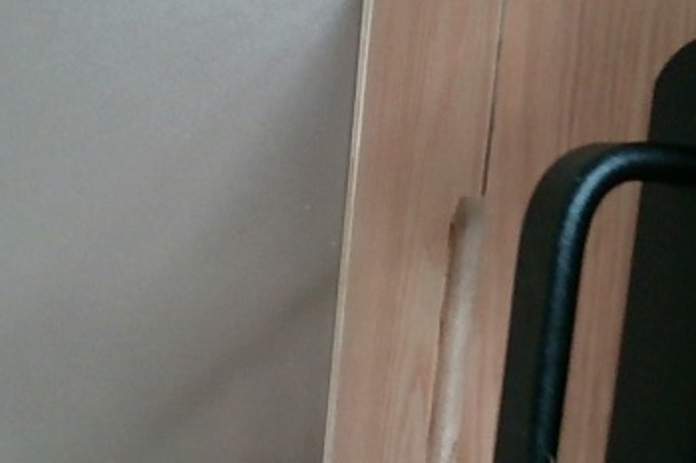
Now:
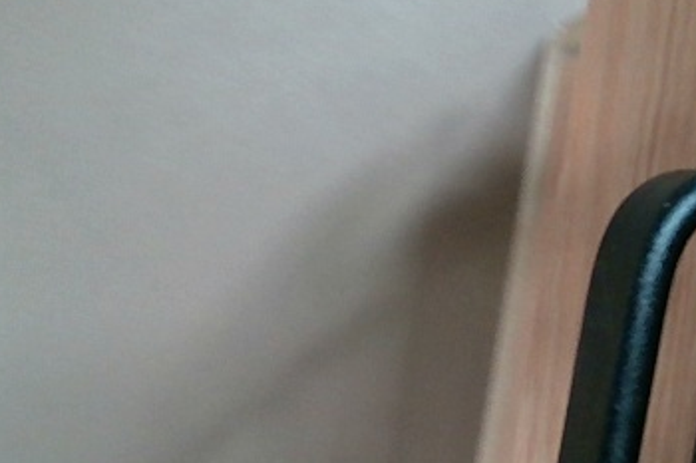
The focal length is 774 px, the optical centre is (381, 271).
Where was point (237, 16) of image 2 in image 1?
out of view
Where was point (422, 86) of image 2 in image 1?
[237, 26]
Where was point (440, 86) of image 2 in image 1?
[256, 24]
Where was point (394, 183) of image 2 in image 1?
[218, 127]
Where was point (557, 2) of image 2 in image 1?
out of view
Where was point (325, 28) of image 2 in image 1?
out of view
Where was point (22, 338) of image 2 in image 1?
out of view
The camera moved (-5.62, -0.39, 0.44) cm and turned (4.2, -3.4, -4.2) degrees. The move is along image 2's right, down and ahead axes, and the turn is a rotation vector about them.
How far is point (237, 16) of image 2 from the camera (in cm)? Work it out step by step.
Same point in image 1: out of view, so can't triangulate
Depth by eye ≈ 33.5 cm
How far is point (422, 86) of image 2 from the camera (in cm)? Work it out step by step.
Same point in image 1: (237, 26)
Lens distortion: small
Without the rotation = (237, 26) rotated by (-4.2, 3.4, 4.2) degrees = (302, 81)
Disparity in x = 302 − 422 = -120 px
Pixels from centre = 302 − 381 = -79 px
Depth = (focal length × move right − pixels from centre × move ahead) / disparity = (774 × (-5.62) − (-79) × 0.44) / (-120) = (-4349.88 − (-34.76)) / (-120) = -4315.12 / (-120) = 36.0 cm
